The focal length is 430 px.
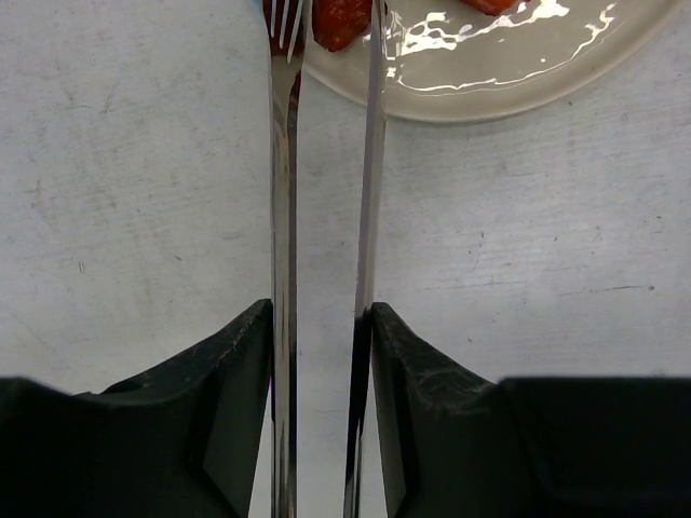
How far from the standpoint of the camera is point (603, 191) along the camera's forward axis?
0.197 m

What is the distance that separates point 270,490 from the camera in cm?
28.7

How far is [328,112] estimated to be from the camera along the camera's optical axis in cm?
20.7

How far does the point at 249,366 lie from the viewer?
0.343 ft

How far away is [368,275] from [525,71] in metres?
0.120

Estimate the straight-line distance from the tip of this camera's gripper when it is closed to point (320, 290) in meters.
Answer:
0.087

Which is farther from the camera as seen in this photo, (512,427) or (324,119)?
(324,119)

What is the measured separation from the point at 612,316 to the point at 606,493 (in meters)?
0.222

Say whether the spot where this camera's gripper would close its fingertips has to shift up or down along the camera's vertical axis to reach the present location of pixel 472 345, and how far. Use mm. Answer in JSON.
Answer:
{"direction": "down", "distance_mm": 29}

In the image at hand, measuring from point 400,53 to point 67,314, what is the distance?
0.253 m

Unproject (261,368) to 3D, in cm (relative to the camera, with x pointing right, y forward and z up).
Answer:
(-2.1, 11.9, -2.9)

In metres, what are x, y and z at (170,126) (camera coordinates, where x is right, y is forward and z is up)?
(-0.088, 0.222, 0.072)

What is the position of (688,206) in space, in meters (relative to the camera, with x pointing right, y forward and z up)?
(0.161, 0.192, 0.026)

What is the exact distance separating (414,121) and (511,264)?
8.7cm

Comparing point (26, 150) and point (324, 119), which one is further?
point (26, 150)

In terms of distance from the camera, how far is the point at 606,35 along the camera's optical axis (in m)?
0.171

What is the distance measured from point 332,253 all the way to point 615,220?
0.456 feet

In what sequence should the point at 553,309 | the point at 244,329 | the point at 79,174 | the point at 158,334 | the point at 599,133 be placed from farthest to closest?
1. the point at 158,334
2. the point at 79,174
3. the point at 553,309
4. the point at 599,133
5. the point at 244,329

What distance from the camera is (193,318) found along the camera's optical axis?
0.256 metres

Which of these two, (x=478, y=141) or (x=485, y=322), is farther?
(x=485, y=322)

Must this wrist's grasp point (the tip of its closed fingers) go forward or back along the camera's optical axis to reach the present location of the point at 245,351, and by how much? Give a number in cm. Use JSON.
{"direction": "back", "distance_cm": 4.9}

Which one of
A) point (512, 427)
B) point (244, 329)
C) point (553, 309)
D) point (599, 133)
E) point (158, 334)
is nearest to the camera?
point (512, 427)

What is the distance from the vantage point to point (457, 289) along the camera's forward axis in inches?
8.78

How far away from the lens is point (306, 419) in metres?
0.265

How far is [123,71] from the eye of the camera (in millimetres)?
217

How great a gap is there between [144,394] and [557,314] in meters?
0.209

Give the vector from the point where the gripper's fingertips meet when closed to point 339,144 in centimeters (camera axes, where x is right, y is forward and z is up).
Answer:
(0.6, 6.1, 7.6)
